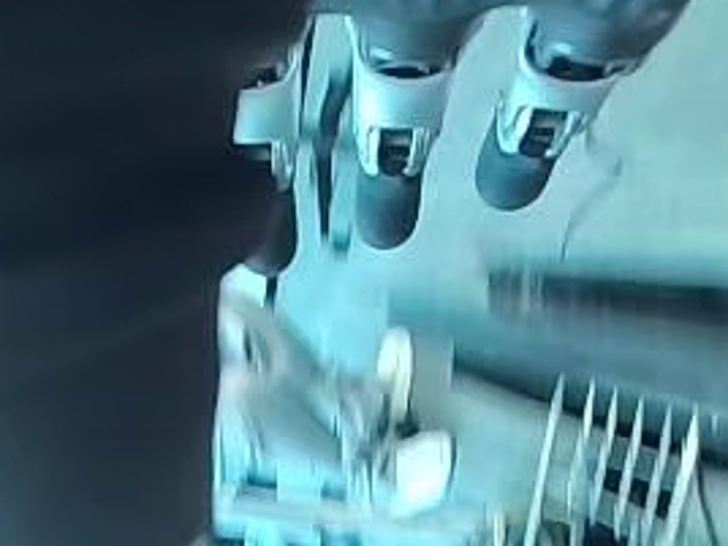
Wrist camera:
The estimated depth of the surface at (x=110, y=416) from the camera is 6.4 centimeters.
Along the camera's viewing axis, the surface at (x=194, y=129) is 6.8 centimeters out.
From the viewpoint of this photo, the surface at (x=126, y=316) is 6.3 centimeters away.
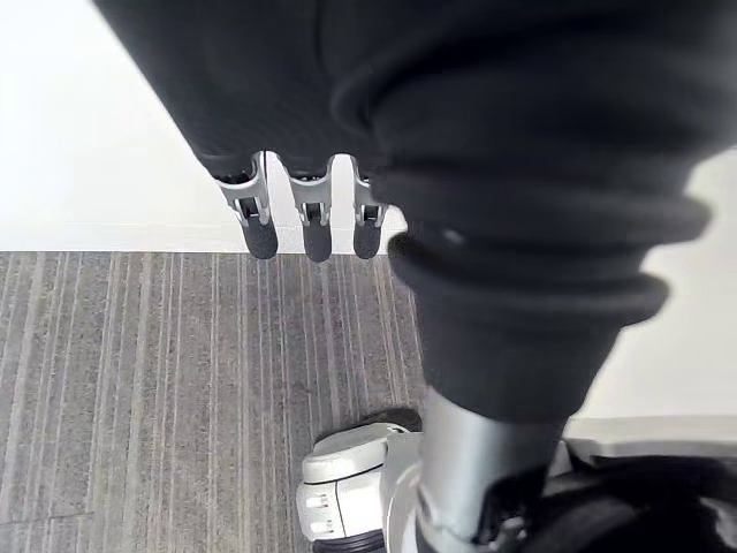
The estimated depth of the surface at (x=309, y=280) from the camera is 77.0 centimeters.
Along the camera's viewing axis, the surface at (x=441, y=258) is 7.8 centimeters out.
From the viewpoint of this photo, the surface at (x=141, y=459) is 58.4 centimeters away.
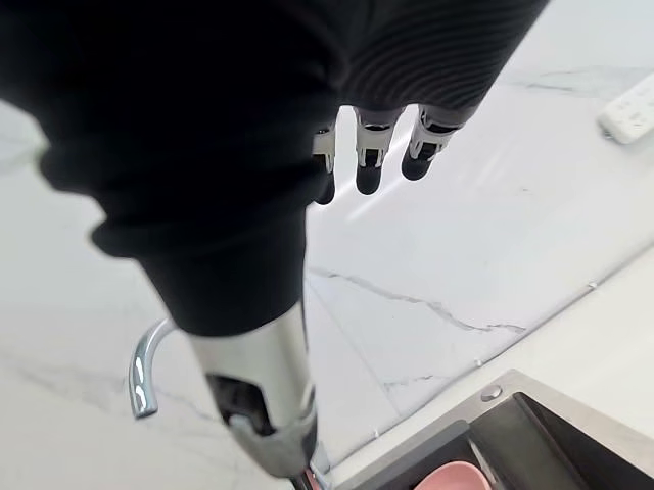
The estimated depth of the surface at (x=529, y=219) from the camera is 54.6 centimeters.
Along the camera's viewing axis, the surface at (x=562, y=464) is 33.7 centimeters out.
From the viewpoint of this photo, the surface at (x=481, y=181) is 56.8 centimeters away.
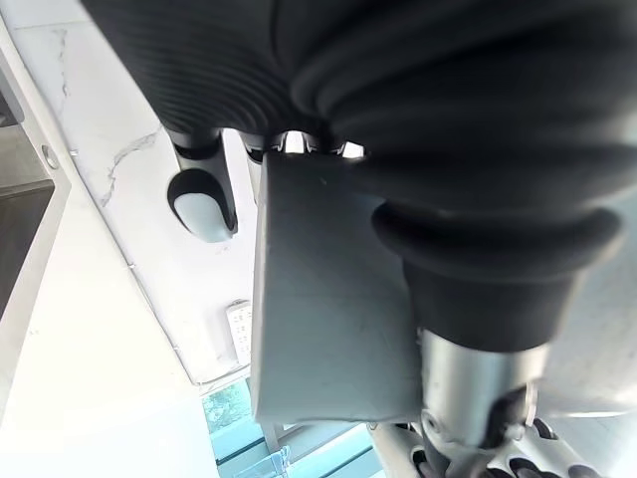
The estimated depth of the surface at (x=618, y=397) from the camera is 9.3 centimeters.
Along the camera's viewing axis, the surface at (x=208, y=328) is 75.9 centimeters out.
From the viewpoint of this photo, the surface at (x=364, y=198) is 7.9 centimeters away.
